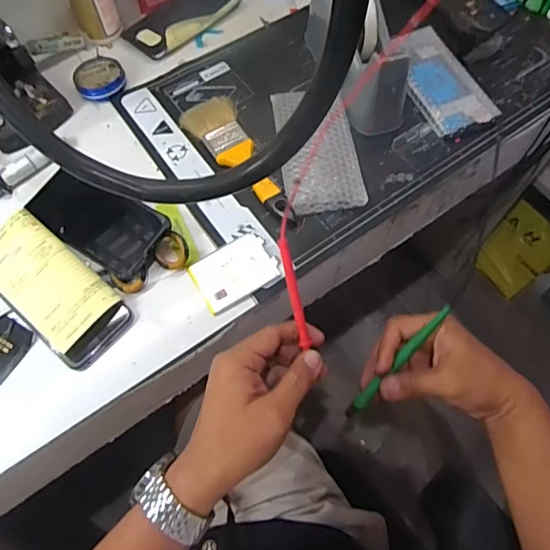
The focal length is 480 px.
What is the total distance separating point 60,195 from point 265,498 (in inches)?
20.04

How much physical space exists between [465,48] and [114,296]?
54.9cm

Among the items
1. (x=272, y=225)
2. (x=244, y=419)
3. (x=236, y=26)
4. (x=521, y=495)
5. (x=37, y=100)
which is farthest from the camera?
(x=236, y=26)

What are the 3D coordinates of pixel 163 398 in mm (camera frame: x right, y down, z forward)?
(-125, 136, 554)

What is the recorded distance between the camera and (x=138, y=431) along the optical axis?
734mm

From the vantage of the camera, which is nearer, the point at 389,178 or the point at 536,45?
the point at 389,178

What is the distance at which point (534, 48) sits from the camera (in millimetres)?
624

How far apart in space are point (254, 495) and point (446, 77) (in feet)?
1.852

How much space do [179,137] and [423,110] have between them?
30.3 centimetres

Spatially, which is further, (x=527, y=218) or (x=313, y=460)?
(x=527, y=218)

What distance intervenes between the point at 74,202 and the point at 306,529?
21.74 inches

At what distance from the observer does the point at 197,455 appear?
1.208ft

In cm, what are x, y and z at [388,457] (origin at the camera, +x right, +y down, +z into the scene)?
(26.9, 42.7, 117.2)

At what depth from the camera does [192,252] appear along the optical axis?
51.0 cm

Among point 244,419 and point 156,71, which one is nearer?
point 244,419

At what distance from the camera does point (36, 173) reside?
0.551m

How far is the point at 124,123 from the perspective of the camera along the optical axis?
582 millimetres

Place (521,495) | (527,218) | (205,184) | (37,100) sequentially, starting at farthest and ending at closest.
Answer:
(527,218) > (37,100) > (521,495) > (205,184)

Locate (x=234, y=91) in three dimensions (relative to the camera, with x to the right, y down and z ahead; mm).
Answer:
(-52, -240, 600)

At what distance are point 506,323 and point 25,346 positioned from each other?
3.897 feet

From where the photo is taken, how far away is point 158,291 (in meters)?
0.743

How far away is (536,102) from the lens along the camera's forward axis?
0.586m

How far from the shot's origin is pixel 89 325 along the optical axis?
1.512 feet
